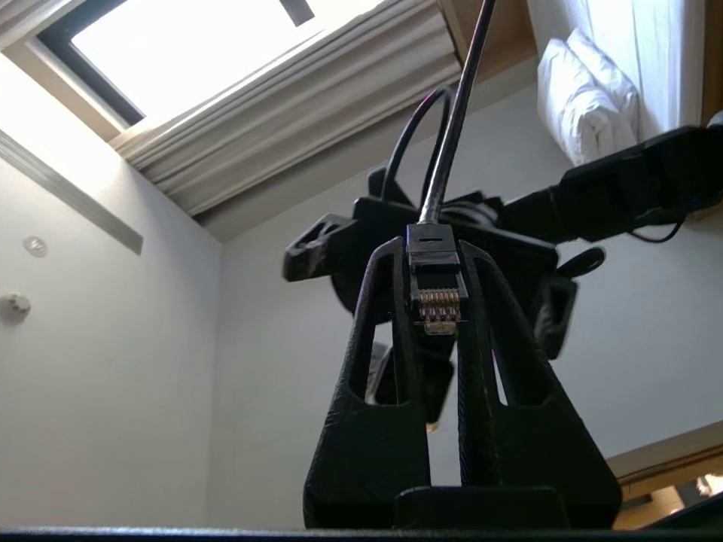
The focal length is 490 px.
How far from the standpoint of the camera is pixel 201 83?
2.455m

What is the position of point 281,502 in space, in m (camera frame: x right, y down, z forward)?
(-0.309, 0.902, 1.900)

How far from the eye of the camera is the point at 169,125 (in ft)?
7.990

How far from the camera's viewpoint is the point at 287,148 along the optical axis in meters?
2.568

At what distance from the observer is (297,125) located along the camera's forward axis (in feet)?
8.133

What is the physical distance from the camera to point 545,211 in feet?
1.516

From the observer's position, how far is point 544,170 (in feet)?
7.102

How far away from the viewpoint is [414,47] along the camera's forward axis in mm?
2280

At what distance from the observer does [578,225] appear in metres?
0.457

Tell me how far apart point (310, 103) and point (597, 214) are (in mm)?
2180

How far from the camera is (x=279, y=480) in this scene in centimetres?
193.7

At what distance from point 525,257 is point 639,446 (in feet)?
4.851

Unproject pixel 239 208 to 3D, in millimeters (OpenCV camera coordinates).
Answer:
(-695, -358, 2845)

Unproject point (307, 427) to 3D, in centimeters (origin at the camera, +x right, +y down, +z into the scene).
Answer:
(-22.0, 65.0, 202.2)
